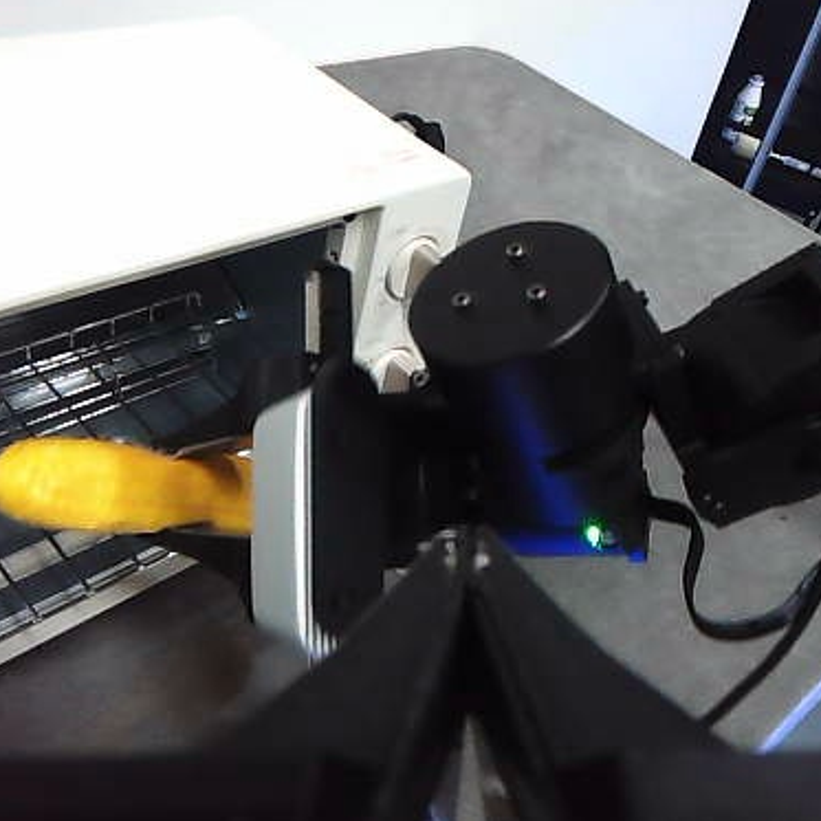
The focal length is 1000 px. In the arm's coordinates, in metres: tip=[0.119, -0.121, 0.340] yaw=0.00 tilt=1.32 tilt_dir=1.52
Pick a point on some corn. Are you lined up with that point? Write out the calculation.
Corn: pixel (95, 489)
Where the gripper would land if lowered straight down: below the image
Offset right in the image ≈ -0.085 m
Offset up in the image ≈ 0.133 m
Image right, in the arm's axes = (cos(yaw), sin(yaw)) = (cos(0.00), sin(0.00)) = (1.000, 0.000)
Image up, in the arm's axes = (-sin(yaw), cos(yaw)) = (0.000, 1.000)
Move = offset right × image right + offset up × image up = -0.085 × (1.000, 0.000) + 0.133 × (0.000, 1.000) = (-0.085, 0.133) m
New position = tip + move = (0.119, -0.121) + (-0.085, 0.133) = (0.034, 0.012) m
Distance to move = √((-0.085)² + 0.133²) = 0.158 m
Lined up (within 0.02 m)? 0.158 ≥ 0.02, so no
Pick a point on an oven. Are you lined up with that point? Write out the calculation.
Oven: pixel (29, 117)
Where the gripper would land if lowered straight down: below the image
Offset right in the image ≈ -0.181 m
Offset up in the image ≈ 0.358 m
Image right, in the arm's axes = (cos(yaw), sin(yaw)) = (cos(0.00), sin(0.00)) = (1.000, 0.000)
Image up, in the arm's axes = (-sin(yaw), cos(yaw)) = (0.000, 1.000)
Move = offset right × image right + offset up × image up = -0.181 × (1.000, 0.000) + 0.358 × (0.000, 1.000) = (-0.181, 0.358) m
New position = tip + move = (0.119, -0.121) + (-0.181, 0.358) = (-0.062, 0.237) m
Distance to move = √((-0.181)² + 0.358²) = 0.401 m
Lined up (within 0.02 m)? 0.401 ≥ 0.02, so no
